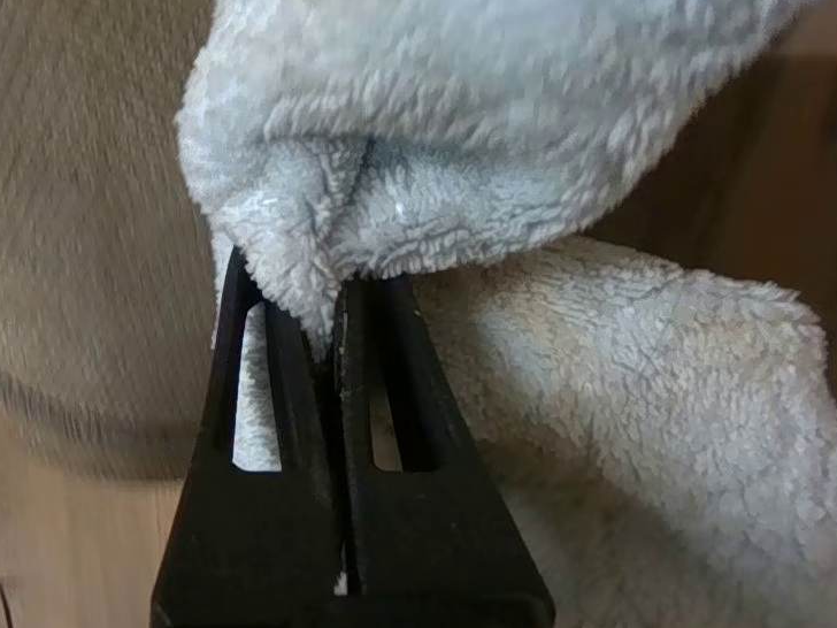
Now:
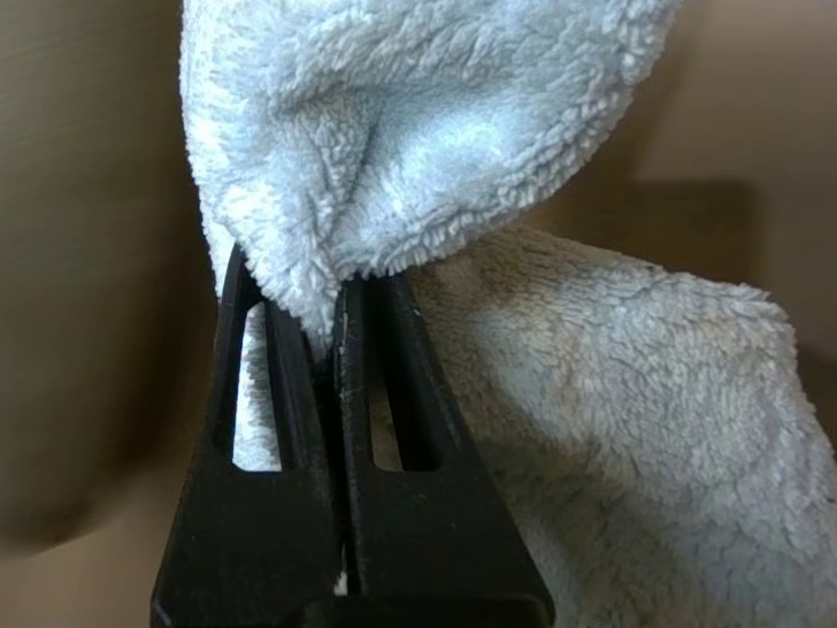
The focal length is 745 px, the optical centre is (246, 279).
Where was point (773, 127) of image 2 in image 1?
out of view
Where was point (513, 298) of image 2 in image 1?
moved
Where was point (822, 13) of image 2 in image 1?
out of view
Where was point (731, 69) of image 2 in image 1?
out of view
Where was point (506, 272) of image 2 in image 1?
on the gripper
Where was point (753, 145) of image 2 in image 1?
out of view
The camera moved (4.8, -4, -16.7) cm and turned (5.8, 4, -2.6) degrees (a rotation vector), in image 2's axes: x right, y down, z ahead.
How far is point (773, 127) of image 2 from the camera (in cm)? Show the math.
Same point in image 1: out of view, so can't triangulate
Estimated depth: about 19.4 cm
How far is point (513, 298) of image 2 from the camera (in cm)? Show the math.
Same point in image 1: it moved, so can't triangulate
Estimated depth: about 12.0 cm
